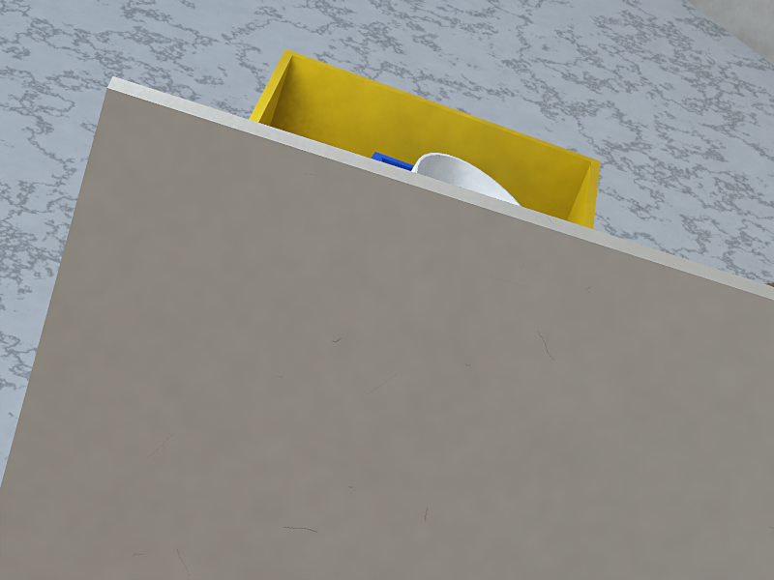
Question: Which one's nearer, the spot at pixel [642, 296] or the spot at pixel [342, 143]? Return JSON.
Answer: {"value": "spot at pixel [642, 296]"}

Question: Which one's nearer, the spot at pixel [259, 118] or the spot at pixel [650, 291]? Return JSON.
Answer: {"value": "spot at pixel [650, 291]"}

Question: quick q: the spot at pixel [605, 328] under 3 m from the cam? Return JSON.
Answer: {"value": true}

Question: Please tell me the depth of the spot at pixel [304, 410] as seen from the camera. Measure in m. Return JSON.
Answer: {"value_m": 1.43}

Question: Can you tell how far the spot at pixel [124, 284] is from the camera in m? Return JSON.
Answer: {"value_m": 1.39}

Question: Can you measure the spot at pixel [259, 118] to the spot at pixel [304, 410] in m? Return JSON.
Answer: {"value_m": 0.75}

